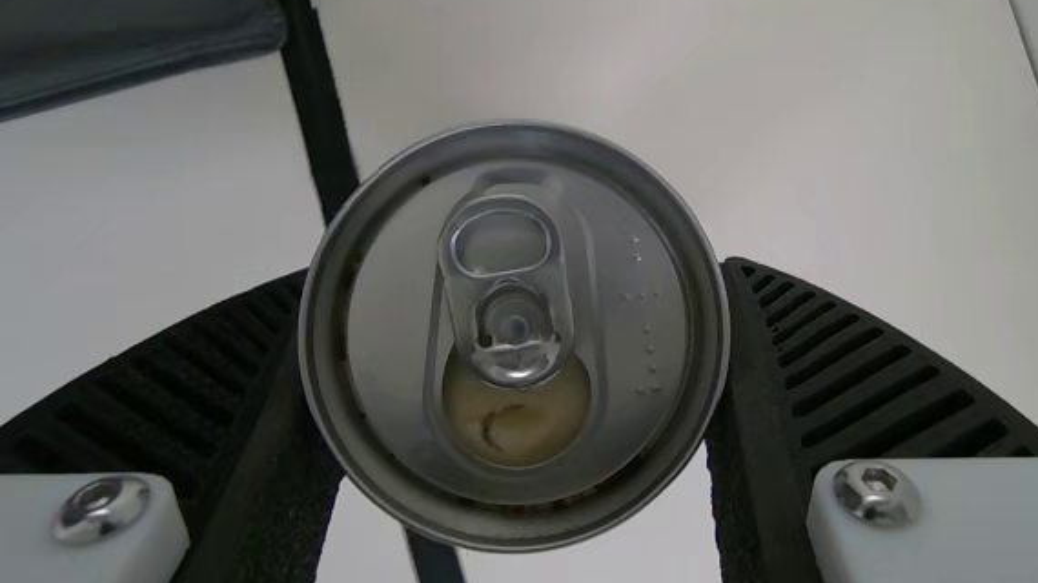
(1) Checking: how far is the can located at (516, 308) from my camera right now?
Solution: Around 8.8 centimetres.
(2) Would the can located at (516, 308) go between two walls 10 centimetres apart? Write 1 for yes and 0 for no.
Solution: 1
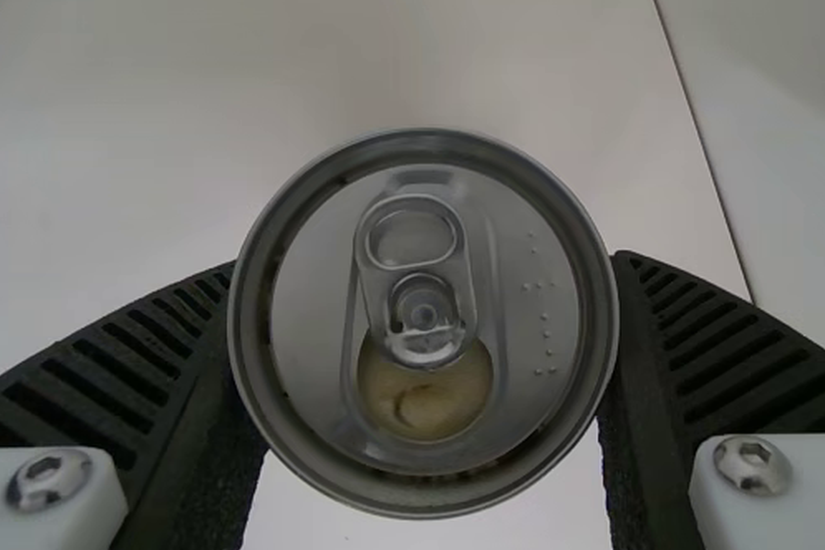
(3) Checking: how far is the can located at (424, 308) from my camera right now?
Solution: Around 8.8 centimetres.
